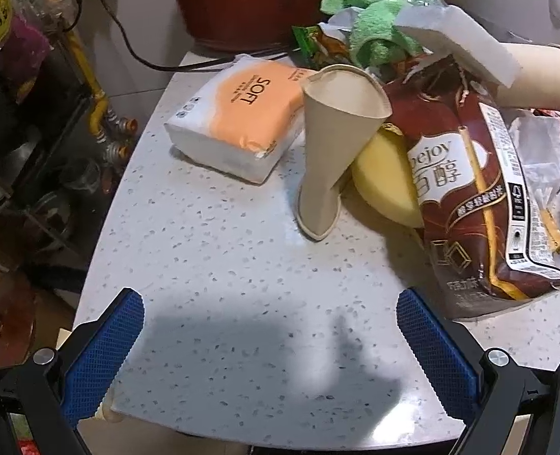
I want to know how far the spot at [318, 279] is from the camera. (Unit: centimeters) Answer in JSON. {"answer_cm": 20}
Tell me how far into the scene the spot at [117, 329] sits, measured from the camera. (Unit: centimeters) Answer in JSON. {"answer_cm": 9}
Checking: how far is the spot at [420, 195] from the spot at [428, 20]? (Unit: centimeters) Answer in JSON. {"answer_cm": 11}
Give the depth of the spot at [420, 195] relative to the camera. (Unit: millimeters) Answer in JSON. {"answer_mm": 164}
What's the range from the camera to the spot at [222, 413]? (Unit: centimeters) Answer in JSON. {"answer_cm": 16}
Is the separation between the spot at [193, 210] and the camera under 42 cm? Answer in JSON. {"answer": true}
